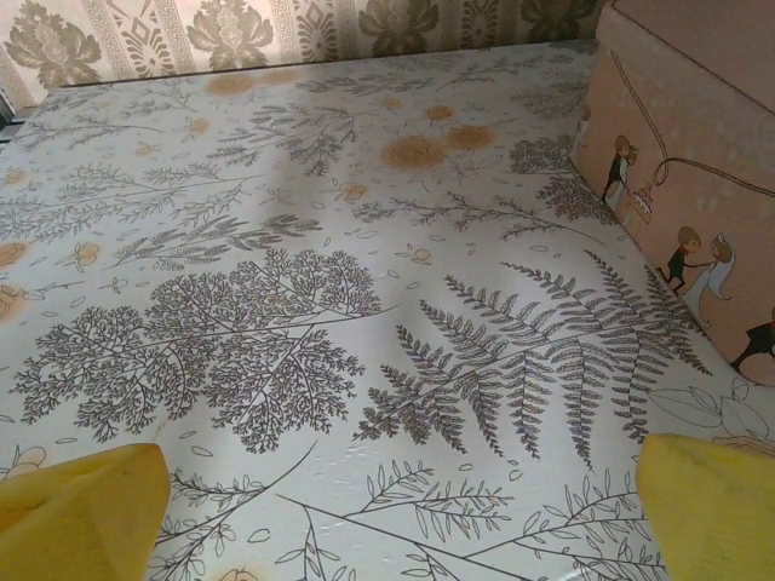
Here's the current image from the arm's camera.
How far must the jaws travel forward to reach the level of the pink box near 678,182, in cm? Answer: 13.0 centimeters
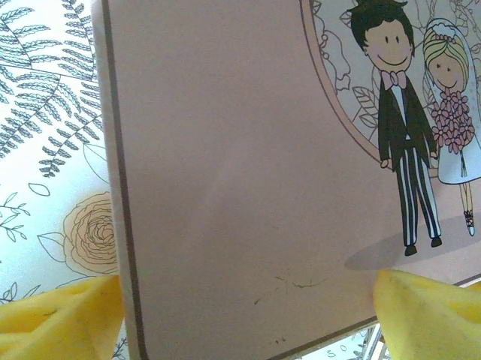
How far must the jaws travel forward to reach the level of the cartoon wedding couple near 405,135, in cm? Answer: 3.4 centimeters
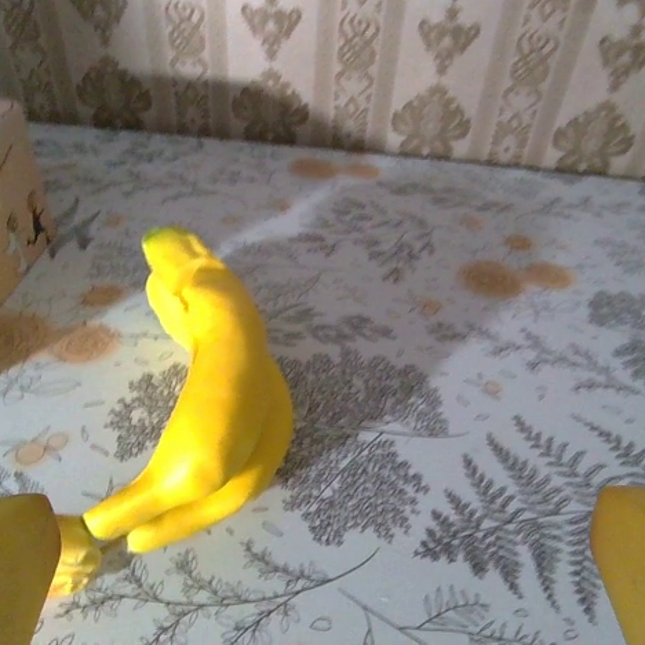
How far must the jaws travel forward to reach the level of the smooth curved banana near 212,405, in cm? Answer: 7.8 centimeters
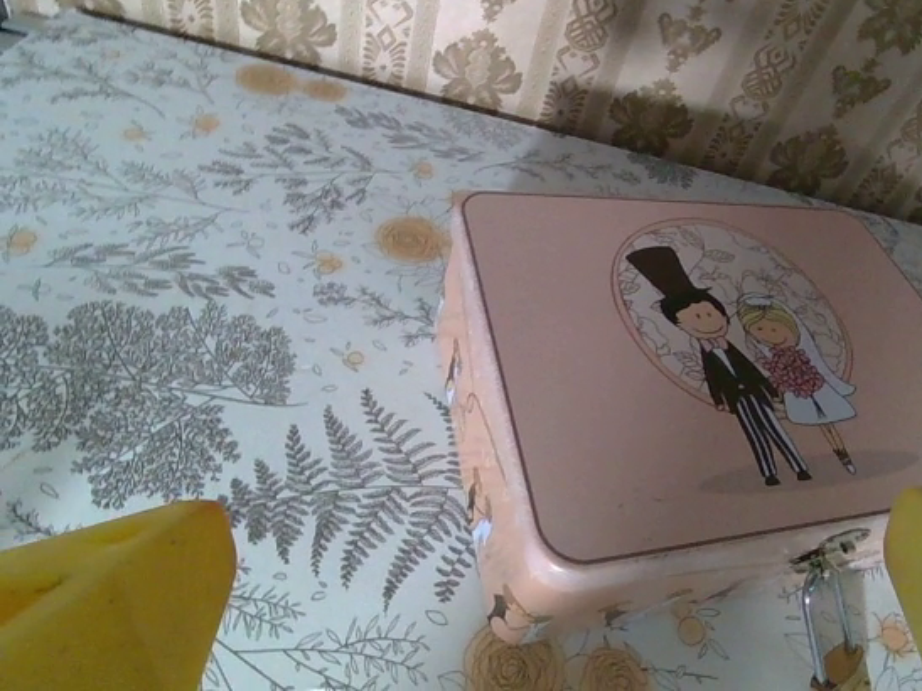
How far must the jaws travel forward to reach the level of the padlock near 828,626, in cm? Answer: 12.8 centimeters
